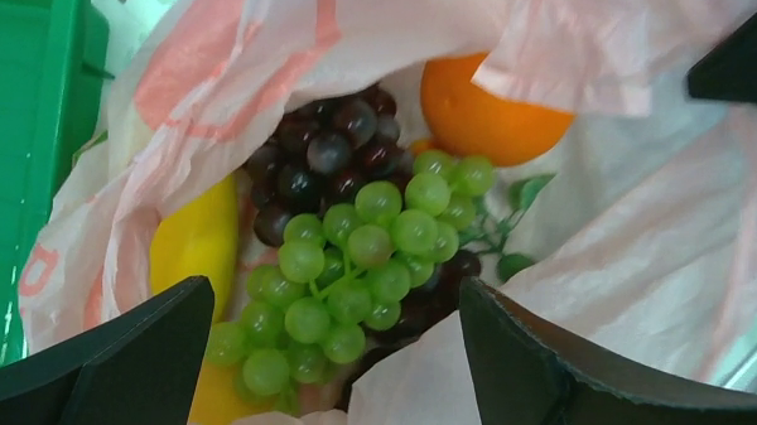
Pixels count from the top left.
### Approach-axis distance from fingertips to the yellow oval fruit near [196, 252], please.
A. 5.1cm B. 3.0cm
A. 5.1cm

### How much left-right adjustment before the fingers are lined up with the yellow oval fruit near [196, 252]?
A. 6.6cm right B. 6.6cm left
B. 6.6cm left

